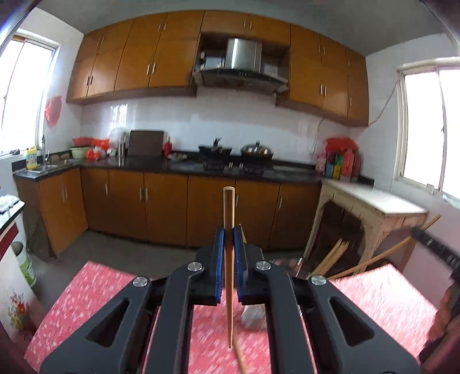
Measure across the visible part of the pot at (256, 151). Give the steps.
Physical size ≈ 28.1 cm
Edge pixels: (242, 147), (272, 152)
Size in the image = √((272 - 242)² + (152 - 147)²) = 30 px
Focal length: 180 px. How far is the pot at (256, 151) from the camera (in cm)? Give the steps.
Depth = focal length × physical size / size in the image = 180 × 28.1 / 30 = 168.6 cm
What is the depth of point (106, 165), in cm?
130.7
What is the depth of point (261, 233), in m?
1.557
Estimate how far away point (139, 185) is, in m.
1.353
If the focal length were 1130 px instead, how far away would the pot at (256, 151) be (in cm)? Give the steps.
Depth = focal length × physical size / size in the image = 1130 × 28.1 / 30 = 1058.4 cm
